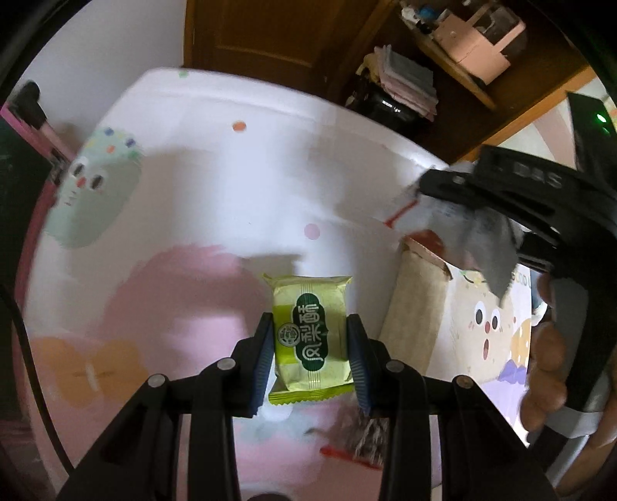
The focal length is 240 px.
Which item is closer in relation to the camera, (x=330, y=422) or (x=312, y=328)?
(x=312, y=328)

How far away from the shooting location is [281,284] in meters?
0.12

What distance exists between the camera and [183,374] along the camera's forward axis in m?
0.12

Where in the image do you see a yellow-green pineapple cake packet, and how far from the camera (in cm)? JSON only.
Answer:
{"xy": [311, 339], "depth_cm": 10.7}

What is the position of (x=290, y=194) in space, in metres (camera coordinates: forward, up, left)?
(0.167, 0.048, 0.012)

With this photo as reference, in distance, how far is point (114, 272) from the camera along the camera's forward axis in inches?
4.61

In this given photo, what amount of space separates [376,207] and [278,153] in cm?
9.1

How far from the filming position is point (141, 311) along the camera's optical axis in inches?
4.68

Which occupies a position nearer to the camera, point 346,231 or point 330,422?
point 330,422

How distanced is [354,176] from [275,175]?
2.65 inches

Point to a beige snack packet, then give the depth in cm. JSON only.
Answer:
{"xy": [417, 305], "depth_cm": 16.4}

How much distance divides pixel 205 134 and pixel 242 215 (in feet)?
0.26

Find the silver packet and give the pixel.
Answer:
(463, 231)

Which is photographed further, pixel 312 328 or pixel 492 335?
pixel 492 335

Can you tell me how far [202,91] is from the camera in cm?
16.6

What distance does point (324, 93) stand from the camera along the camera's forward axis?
1.06 meters

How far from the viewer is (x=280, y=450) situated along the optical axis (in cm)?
12.2

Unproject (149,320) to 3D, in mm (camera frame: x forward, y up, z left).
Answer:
(119, -37, 97)

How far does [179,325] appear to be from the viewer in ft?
0.41

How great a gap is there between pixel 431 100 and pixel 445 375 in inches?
37.26

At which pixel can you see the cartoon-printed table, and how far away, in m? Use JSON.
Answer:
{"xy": [216, 193], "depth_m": 0.150}
